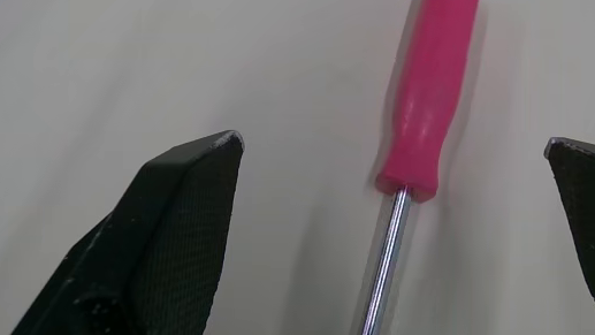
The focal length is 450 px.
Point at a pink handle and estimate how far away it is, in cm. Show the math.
Pixel: (429, 85)
Opposite edges: (402, 73), (460, 87)
Size in the image = sqrt((460 - 402)^2 + (87 - 73)^2) = 60 px
Actual size ≈ 2.0 cm
Depth = focal length * actual size / size in the image = 450 * 2.0 / 60 = 15.0 cm
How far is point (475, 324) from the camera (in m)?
0.128
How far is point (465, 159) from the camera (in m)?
0.150
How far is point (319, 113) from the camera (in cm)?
15.2
